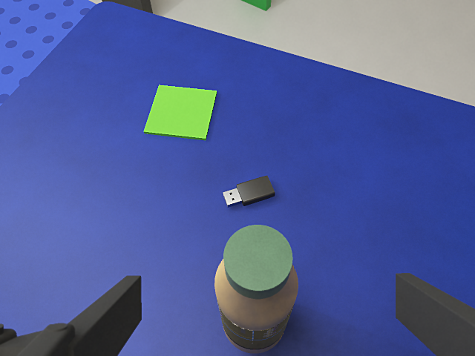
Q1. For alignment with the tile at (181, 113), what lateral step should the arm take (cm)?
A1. left: 6.3

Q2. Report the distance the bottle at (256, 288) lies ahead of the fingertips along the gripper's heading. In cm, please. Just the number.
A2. 1.6

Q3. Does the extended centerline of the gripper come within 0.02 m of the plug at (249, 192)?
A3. nope

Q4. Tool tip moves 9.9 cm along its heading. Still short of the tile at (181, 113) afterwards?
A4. yep

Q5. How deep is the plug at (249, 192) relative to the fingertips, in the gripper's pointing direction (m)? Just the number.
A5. 0.170

